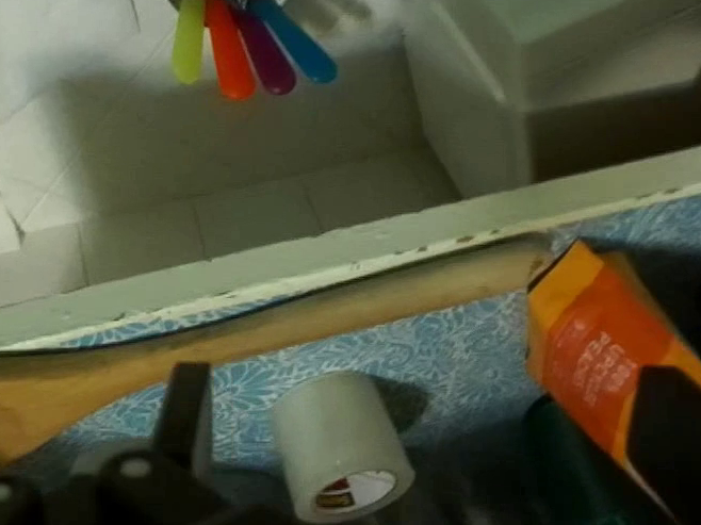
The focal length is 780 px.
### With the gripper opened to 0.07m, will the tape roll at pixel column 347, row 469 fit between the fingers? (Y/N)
Y

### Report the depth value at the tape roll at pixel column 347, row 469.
33.7cm

